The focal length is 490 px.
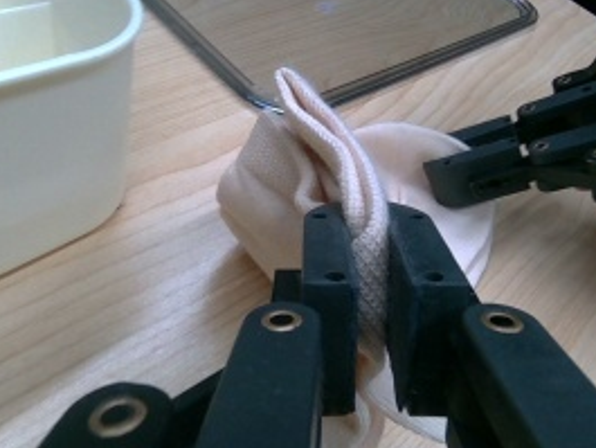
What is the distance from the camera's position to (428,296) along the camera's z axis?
0.215ft

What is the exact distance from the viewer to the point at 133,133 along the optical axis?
206 mm

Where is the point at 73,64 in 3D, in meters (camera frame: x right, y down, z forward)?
(-0.051, -0.037, 0.112)

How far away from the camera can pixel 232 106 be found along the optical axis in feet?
0.763

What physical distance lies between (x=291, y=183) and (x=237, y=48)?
0.585ft

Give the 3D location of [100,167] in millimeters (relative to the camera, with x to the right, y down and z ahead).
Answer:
(-60, -17, 149)

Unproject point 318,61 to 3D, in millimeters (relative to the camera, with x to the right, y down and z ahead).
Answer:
(12, -91, 272)

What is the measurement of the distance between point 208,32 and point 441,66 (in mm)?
147

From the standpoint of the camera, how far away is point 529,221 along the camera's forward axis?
23.7cm

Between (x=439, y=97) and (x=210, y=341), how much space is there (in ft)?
0.658

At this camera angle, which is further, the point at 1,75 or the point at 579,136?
the point at 579,136

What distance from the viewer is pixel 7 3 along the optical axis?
0.631 feet

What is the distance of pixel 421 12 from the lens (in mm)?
344

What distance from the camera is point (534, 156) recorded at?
18.2cm

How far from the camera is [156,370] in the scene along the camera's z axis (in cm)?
15.1

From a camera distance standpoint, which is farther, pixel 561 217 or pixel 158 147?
pixel 561 217

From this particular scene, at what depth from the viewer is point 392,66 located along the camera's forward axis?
28.6 centimetres

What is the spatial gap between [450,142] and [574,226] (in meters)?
0.095

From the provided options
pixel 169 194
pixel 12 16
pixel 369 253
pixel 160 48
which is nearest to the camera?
pixel 369 253

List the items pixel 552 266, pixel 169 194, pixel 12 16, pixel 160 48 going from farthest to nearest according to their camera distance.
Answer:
pixel 160 48 → pixel 552 266 → pixel 169 194 → pixel 12 16

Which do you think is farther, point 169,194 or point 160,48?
point 160,48

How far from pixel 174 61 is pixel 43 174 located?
127 mm

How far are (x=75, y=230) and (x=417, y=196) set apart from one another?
0.436 ft
